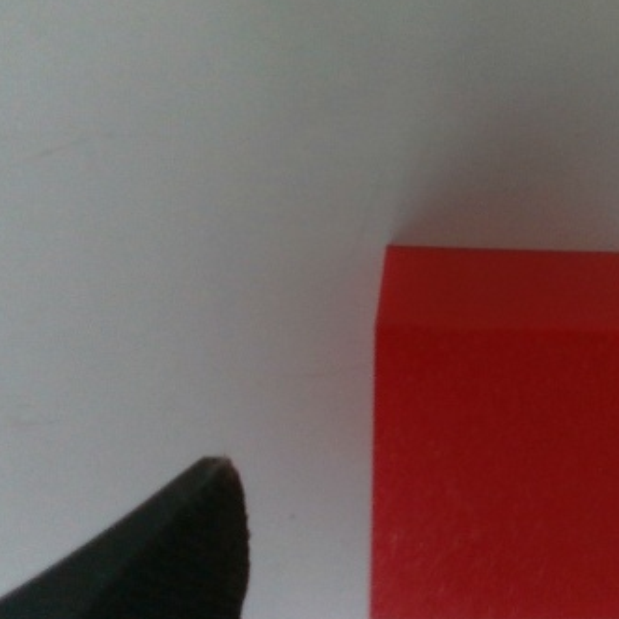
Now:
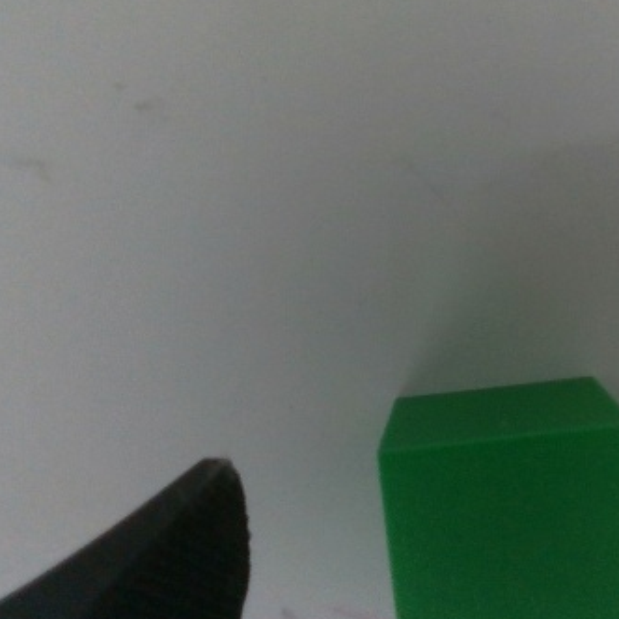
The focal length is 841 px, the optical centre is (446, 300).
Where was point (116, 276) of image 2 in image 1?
out of view
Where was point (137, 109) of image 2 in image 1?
out of view
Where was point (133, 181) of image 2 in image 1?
out of view
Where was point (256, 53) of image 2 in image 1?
out of view
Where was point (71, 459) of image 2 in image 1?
out of view
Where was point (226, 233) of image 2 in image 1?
out of view
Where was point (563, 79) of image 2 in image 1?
out of view
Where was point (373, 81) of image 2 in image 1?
out of view
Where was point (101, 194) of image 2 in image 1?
out of view
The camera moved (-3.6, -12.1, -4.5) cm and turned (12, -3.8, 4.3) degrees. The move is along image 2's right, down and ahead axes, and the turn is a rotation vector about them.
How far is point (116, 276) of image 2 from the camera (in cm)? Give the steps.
In image 1: out of view, so can't triangulate
Depth ≈ 20.1 cm
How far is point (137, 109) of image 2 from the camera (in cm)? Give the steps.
In image 1: out of view, so can't triangulate
Depth ≈ 19.9 cm
